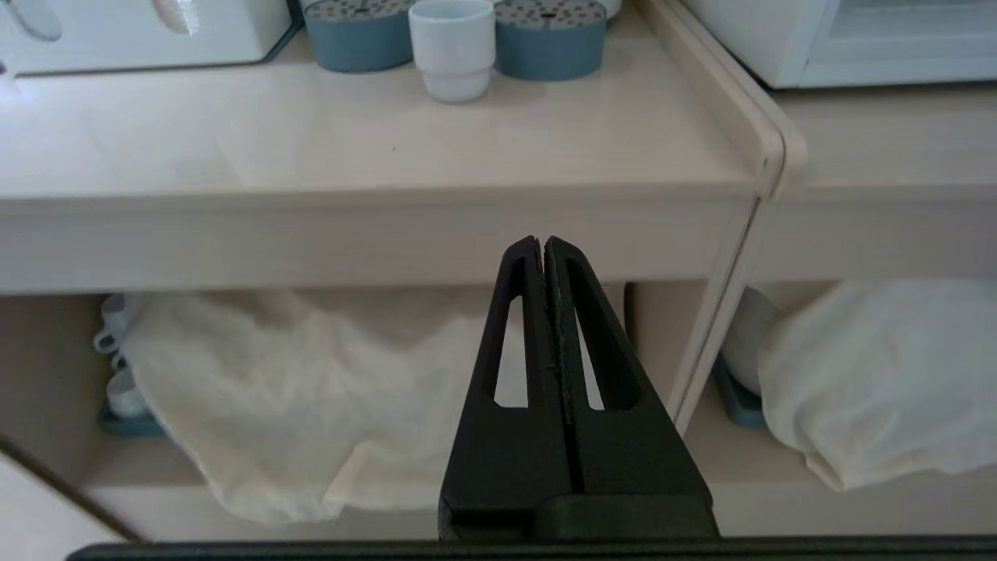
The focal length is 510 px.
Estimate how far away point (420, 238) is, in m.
0.396
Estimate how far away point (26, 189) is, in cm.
37.4
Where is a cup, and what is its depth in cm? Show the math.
Position in the image: (452, 47)
Edges: (413, 51), (494, 51)
Span in the image = 494 − 413 = 81 px
Real span ≈ 7.1 cm
Depth = focal length × real span ÷ span in the image = 510 × 7.1 ÷ 81 = 44.7 cm
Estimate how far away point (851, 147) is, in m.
0.394
